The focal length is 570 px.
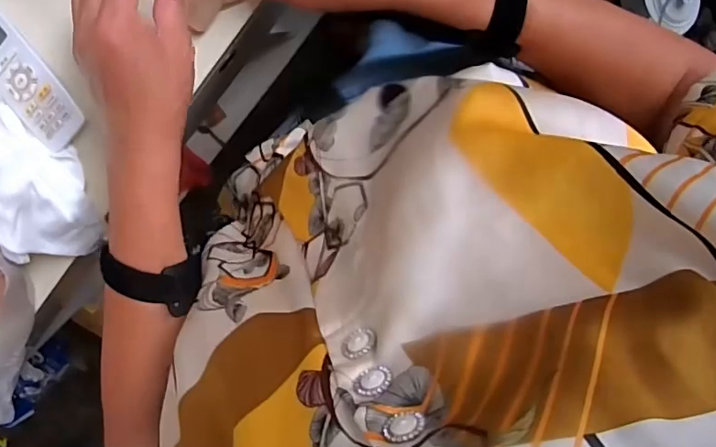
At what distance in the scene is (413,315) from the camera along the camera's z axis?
9.14 inches

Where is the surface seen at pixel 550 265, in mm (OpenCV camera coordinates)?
(79, 19, 221)

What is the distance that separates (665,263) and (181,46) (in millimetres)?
298

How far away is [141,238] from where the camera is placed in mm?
349

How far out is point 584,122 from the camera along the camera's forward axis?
26.2 cm

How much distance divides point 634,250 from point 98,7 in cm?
31.5

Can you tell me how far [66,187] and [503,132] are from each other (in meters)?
0.338

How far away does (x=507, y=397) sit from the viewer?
18.1cm

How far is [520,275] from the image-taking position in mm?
224

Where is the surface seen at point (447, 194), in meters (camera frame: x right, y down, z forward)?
(0.040, -0.012, 0.251)

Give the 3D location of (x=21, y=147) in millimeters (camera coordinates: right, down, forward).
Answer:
(-257, -56, 378)

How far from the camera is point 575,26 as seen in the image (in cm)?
32.5

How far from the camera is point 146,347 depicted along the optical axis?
0.360m

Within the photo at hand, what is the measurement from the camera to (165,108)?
0.326 m

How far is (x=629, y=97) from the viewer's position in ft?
1.091
